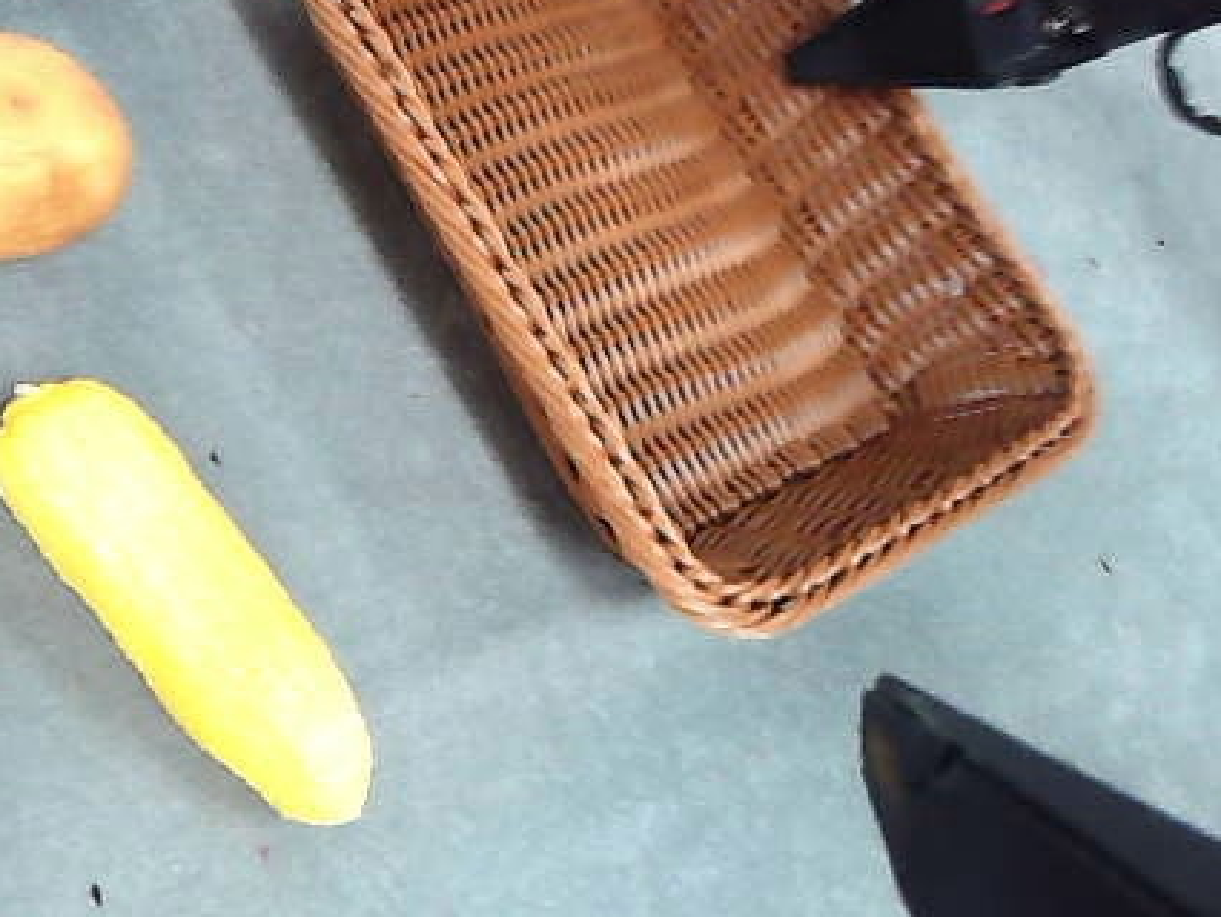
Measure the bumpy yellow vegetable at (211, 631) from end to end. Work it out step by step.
True size ≈ 13.6 cm
Edges: (24, 388), (354, 817)
Size in the image = √((354 − 24)² + (817 − 388)²) = 541 px
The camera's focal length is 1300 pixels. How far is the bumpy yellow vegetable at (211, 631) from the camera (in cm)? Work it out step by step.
Depth = focal length × true size ÷ size in the image = 1300 × 13.6 ÷ 541 = 32.7 cm
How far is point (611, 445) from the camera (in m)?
0.35
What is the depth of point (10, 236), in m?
0.35
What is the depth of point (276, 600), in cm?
33.0
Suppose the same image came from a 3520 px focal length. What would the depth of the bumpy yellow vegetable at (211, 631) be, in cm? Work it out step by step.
Depth = focal length × true size ÷ size in the image = 3520 × 13.6 ÷ 541 = 88.5 cm
